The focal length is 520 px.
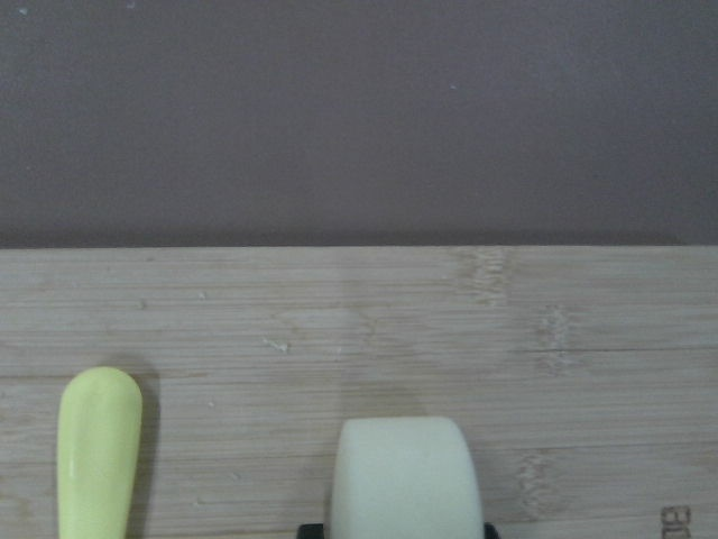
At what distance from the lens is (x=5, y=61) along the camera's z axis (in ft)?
0.576

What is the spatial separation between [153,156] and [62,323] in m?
0.062

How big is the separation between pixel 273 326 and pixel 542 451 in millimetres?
94

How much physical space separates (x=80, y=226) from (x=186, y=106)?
2.12 inches

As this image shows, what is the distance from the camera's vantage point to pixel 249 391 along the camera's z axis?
15.9 centimetres

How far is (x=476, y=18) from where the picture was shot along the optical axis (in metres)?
0.187

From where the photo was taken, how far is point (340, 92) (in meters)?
0.183

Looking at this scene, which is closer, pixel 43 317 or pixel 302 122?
pixel 43 317

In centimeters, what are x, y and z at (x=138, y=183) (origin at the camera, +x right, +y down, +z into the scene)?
(-7.5, -3.0, 17.6)

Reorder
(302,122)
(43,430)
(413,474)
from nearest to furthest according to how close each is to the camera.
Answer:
(413,474) → (43,430) → (302,122)

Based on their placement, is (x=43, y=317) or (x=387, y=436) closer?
(x=387, y=436)

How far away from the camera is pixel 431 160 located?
18.3 cm

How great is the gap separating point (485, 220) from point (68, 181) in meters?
0.142

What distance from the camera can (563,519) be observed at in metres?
0.164

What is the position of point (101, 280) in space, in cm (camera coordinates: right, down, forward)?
(-7.8, 0.2, 15.8)

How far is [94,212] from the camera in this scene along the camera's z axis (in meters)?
0.175

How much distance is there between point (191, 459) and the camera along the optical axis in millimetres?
156

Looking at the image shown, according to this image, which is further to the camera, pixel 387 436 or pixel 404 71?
pixel 404 71

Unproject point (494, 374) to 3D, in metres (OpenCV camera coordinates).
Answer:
(0.043, 0.032, 0.165)

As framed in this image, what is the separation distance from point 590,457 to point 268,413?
4.05 inches

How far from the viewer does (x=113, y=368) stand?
0.500ft

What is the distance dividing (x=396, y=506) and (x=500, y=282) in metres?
0.079

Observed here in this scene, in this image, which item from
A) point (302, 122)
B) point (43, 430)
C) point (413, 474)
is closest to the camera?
point (413, 474)
